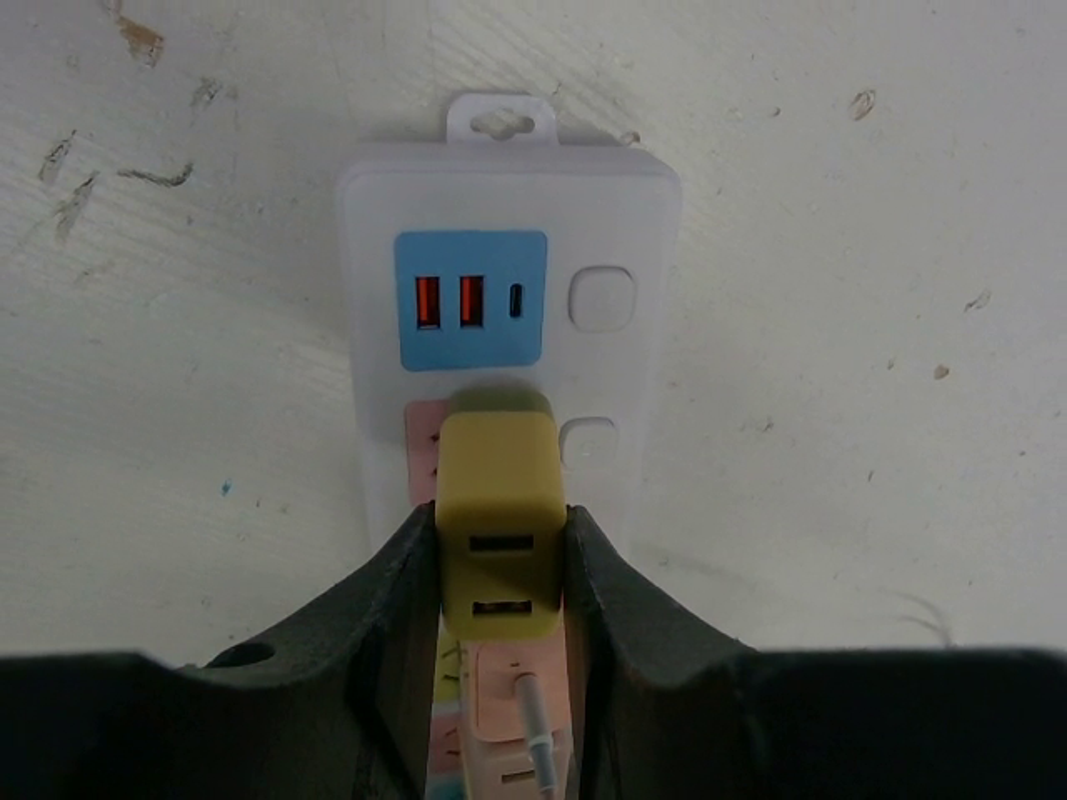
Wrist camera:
* **the yellow plug seen at x=502, y=507 actual length (cm):** 6
